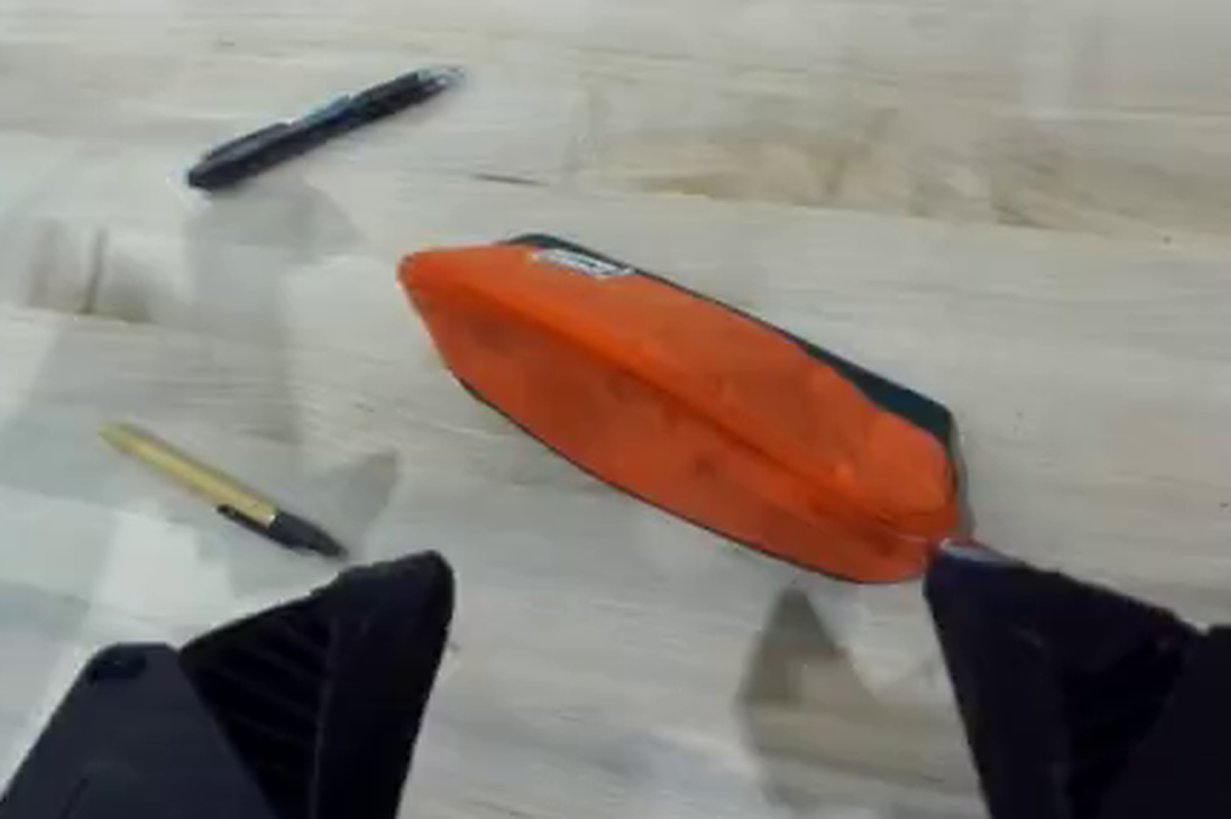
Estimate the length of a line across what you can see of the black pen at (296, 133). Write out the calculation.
Physical span ≈ 13.9 cm
Endpoints: (189, 182), (442, 69)
Span in pixels = sqrt((442 - 189)^2 + (182 - 69)^2) = 277 px
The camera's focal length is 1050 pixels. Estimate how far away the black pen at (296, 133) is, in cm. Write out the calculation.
Distance = focal length * physical span / span in pixels = 1050 * 13.9 / 277 = 52.7 cm
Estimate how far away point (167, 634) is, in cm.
49.5
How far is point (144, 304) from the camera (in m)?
0.519
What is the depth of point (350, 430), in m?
0.482
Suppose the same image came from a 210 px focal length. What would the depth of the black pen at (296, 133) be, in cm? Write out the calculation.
Distance = focal length * physical span / span in pixels = 210 * 13.9 / 277 = 10.5 cm
